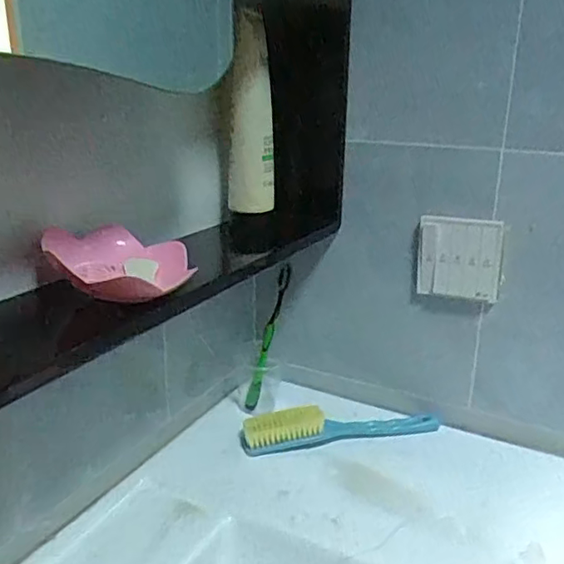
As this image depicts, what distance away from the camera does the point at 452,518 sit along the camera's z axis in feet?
1.876

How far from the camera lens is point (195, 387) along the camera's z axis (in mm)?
736

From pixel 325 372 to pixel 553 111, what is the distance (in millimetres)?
408

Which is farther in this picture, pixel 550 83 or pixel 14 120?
pixel 550 83

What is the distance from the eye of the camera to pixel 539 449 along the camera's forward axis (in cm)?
65.8

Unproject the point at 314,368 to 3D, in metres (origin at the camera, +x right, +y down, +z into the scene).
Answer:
(0.042, 0.114, 0.784)

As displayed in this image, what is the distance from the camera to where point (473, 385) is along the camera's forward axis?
0.681 metres

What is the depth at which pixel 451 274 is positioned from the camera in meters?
0.646

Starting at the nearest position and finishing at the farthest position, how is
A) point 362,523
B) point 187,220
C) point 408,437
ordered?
point 362,523 < point 187,220 < point 408,437

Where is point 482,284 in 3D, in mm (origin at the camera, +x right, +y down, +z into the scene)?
(215, 2, 638)

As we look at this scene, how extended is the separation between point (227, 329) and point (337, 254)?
0.163 m

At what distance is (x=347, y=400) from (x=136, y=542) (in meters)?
0.311

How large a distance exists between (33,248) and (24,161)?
7.1cm

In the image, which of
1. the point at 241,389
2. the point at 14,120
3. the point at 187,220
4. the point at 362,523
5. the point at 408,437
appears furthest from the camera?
the point at 241,389

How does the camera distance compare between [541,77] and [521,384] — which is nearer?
[541,77]

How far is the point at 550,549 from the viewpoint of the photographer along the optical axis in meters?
0.529

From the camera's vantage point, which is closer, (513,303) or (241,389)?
(513,303)

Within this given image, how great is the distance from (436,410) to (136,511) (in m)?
0.358

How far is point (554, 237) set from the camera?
60.4 centimetres

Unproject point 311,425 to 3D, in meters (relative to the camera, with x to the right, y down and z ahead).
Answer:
(0.033, 0.161, 0.664)

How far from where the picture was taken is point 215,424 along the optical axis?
70.8cm

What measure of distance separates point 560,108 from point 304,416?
0.416 meters

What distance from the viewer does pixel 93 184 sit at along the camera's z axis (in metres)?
0.509
